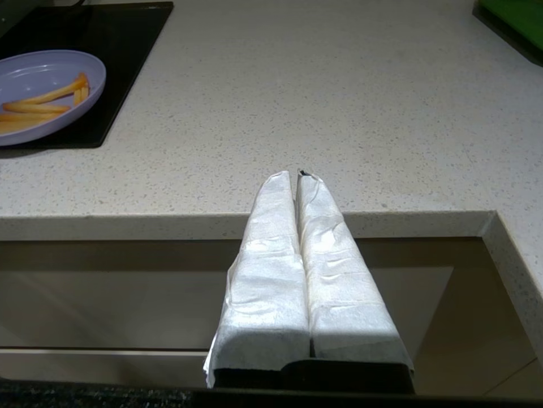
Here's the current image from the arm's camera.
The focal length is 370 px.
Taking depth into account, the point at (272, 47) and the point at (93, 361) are 54.8 centimeters apart.
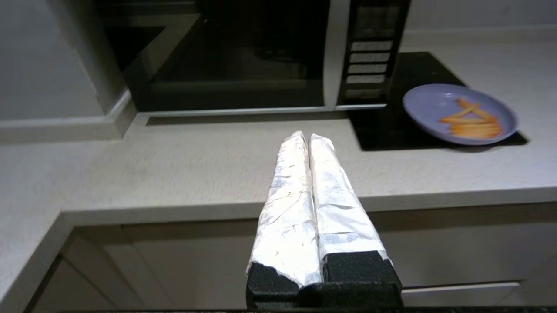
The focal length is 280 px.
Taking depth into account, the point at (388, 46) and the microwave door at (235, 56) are 26.0 centimeters apart.
